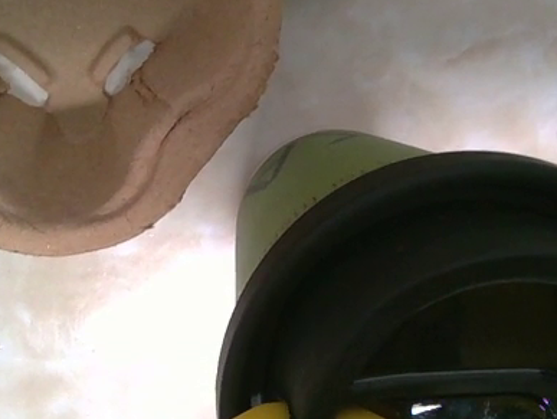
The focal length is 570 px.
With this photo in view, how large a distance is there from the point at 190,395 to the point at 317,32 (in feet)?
0.466

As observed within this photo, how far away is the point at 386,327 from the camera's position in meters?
0.078

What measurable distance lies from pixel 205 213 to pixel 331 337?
12.5 centimetres

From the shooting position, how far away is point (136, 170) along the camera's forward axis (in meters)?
0.150

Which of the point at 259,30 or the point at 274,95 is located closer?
the point at 259,30

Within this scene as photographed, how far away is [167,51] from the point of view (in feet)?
0.560

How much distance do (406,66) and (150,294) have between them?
4.73 inches

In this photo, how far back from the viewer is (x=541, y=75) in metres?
0.203

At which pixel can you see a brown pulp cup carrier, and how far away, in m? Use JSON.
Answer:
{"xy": [43, 53], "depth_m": 0.174}

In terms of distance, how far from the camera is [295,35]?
18.5 cm

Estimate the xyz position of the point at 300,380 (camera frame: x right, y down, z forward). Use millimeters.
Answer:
(3, 25, 82)

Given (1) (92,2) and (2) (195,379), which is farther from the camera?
(2) (195,379)

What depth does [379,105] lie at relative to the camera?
197 mm

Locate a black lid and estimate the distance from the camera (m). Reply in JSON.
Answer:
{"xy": [474, 314], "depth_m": 0.088}

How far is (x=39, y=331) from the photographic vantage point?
0.202 meters

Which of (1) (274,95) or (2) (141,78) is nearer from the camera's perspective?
(2) (141,78)

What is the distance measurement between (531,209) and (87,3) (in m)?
0.140

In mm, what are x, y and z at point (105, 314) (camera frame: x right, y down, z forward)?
(-62, 38, 204)

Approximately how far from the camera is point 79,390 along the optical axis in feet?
0.694
